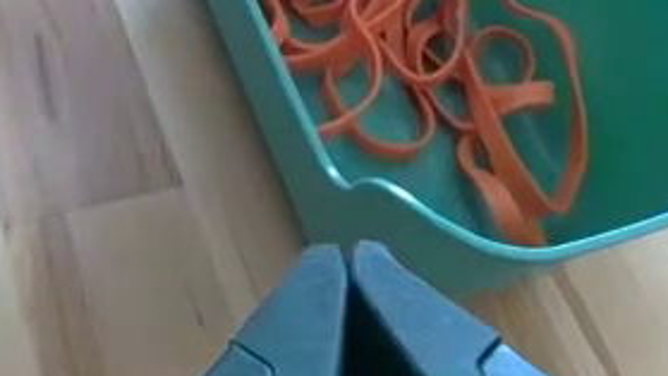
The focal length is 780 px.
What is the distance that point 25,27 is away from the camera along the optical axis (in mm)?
193

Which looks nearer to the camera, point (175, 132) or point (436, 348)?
point (436, 348)

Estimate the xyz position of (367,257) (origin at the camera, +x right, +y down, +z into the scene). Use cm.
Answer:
(0.4, 0.9, 9.9)

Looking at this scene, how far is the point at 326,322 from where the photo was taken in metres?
0.080

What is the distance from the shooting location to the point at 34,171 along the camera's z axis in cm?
17.7

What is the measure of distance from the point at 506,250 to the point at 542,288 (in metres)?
0.081

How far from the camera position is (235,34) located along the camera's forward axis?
19.1 cm

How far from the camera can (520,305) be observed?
207mm

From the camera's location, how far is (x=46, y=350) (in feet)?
0.526

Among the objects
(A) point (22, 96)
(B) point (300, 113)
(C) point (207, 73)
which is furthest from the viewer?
(C) point (207, 73)

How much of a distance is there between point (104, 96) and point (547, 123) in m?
0.121

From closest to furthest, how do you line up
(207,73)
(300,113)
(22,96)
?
(300,113)
(22,96)
(207,73)

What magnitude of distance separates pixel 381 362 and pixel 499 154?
0.137 meters

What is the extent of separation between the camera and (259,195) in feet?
0.640

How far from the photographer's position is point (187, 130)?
0.644ft

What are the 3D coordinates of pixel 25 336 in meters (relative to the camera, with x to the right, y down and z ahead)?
(-0.065, 0.031, 0.160)

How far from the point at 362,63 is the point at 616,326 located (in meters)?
0.098

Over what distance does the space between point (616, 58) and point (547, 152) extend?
3.1cm

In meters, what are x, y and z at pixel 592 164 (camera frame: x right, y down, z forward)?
(0.069, -0.007, 0.215)

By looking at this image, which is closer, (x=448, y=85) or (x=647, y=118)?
(x=647, y=118)

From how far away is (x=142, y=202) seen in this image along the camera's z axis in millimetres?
183

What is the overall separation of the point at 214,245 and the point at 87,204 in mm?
31

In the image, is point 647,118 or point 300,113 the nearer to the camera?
point 300,113
